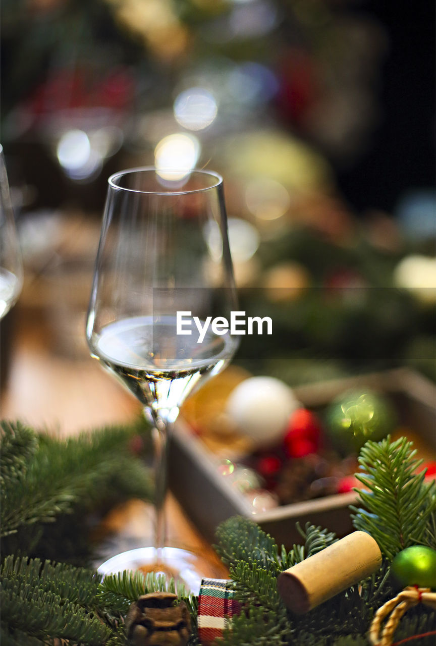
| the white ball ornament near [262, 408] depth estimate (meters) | 0.64 |
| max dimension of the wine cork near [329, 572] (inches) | 2 |
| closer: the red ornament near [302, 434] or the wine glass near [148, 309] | wine glass |
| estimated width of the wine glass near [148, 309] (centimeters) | 7 |
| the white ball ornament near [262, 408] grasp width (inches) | 2 |
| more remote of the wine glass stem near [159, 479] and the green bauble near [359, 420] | green bauble |
